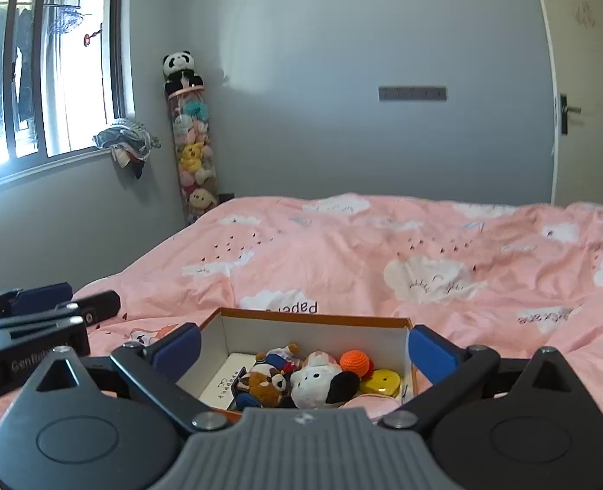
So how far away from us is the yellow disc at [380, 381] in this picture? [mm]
437 mm
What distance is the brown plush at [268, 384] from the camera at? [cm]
41 cm
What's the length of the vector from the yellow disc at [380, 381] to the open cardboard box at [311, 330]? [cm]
13 cm
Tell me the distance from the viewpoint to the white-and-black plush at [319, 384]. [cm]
38 cm
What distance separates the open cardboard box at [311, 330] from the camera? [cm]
48 cm
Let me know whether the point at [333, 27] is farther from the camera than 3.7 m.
nope
